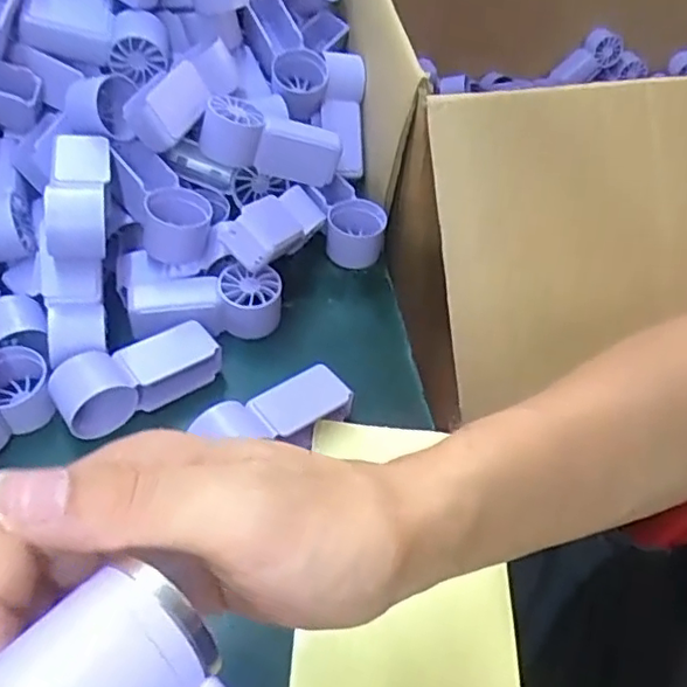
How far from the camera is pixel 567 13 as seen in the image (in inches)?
33.94

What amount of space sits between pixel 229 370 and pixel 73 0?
274 millimetres

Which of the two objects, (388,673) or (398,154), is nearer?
(388,673)

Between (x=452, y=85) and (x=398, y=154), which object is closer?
(x=398, y=154)

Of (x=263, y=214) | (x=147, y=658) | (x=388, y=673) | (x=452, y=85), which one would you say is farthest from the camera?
(x=452, y=85)

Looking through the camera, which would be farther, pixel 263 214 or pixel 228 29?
pixel 228 29

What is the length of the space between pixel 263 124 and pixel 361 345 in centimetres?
15.6

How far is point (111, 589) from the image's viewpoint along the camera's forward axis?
0.16 metres

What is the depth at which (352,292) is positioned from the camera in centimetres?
47.0

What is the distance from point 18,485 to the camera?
6.72 inches

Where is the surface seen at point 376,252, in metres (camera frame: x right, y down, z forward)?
(0.023, -0.062, 0.470)

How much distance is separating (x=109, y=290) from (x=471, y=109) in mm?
245

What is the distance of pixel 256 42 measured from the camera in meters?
0.52

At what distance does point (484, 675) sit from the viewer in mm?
316

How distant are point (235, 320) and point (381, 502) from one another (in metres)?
0.25

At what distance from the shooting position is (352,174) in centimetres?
52.1

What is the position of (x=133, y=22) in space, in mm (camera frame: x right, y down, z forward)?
(-141, -216, 465)

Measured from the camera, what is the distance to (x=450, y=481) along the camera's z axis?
0.730 feet

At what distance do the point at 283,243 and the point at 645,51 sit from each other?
2.560 ft

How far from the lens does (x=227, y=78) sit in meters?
0.47

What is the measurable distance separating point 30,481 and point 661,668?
1.318 feet

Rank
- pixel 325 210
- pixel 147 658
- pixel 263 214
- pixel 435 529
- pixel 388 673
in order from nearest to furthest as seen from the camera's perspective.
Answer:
pixel 147 658
pixel 435 529
pixel 388 673
pixel 263 214
pixel 325 210

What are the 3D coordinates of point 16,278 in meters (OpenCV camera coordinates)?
(-0.201, -0.040, 0.424)
